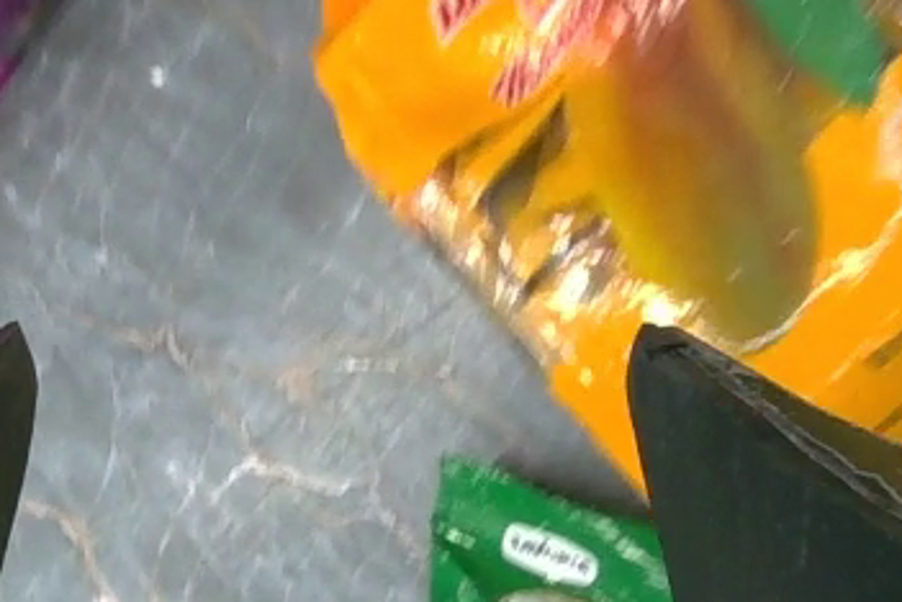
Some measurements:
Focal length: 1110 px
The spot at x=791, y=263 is 73 mm above the table.
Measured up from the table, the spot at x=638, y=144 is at 64 mm.
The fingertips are 152 mm off the table.
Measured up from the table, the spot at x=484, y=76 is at 54 mm.
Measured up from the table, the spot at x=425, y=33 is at 50 mm.
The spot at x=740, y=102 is 68 mm above the table.
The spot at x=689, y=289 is 70 mm above the table.
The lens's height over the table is 289 mm.
